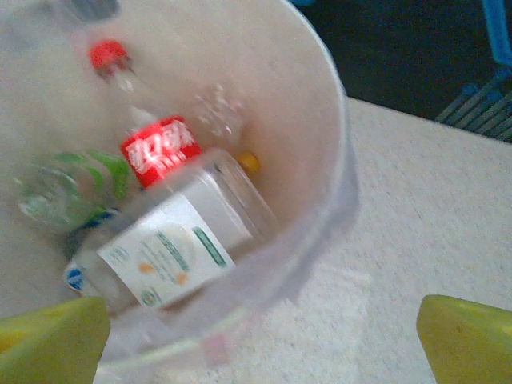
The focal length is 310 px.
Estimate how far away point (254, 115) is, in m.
0.29
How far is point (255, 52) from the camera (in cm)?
24.7
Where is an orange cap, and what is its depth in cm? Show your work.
Pixel: (106, 52)
Edges: (90, 59), (122, 46)
Size in the image = sqrt((122 - 90)^2 + (59 - 46)^2) = 35 px
True size ≈ 2.9 cm
Depth = focal length * true size / size in the image = 310 * 2.9 / 35 = 25.7 cm
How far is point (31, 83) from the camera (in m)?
0.25
